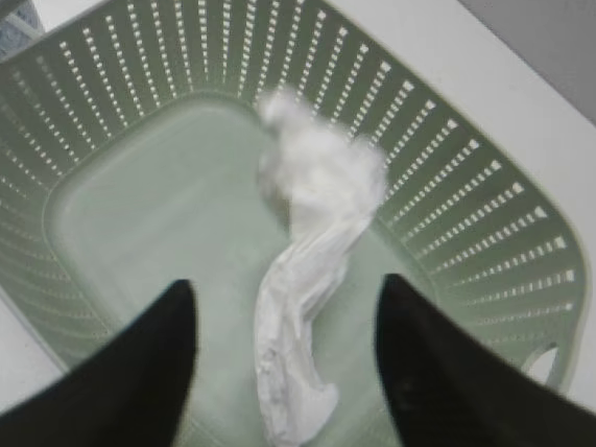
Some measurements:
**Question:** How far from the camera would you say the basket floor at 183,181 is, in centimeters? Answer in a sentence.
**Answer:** Seen from the camera, the basket floor at 183,181 lies at a depth of 25.4 centimeters.

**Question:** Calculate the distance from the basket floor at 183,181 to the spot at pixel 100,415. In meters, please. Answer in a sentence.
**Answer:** The segment joining the basket floor at 183,181 and the spot at pixel 100,415 has a length of 0.193 meters.

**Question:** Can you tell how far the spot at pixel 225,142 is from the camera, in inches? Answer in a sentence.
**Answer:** The camera is separated from the spot at pixel 225,142 by 10.5 inches.

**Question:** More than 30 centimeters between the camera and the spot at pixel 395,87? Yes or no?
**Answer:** no

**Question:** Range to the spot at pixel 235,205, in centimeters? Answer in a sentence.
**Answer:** Seen from the camera, the spot at pixel 235,205 lies at a depth of 25.3 centimeters.

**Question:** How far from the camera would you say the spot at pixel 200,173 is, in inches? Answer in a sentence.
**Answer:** The range from the camera to the spot at pixel 200,173 is 10.1 inches.

